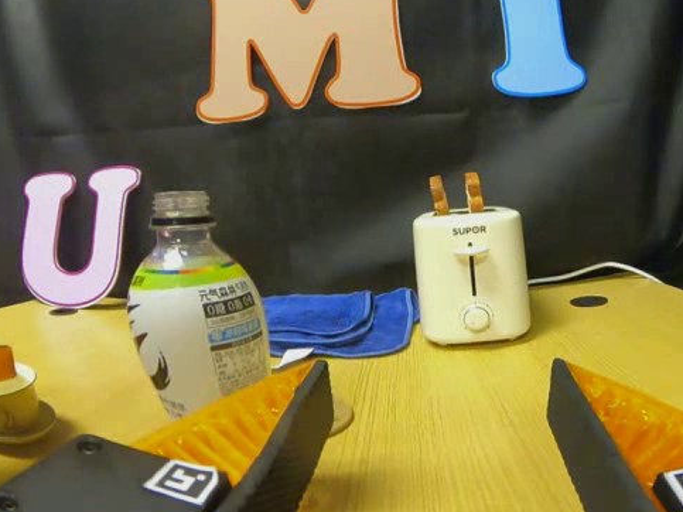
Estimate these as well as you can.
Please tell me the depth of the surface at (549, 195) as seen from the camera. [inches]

27.4 inches.

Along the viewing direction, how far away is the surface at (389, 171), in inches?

28.8 inches.

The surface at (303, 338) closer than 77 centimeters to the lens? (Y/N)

Y.

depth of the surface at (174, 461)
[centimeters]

8.9 centimeters.

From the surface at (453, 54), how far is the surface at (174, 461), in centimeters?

75.0 centimeters.

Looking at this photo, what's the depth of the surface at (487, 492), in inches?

9.5 inches.

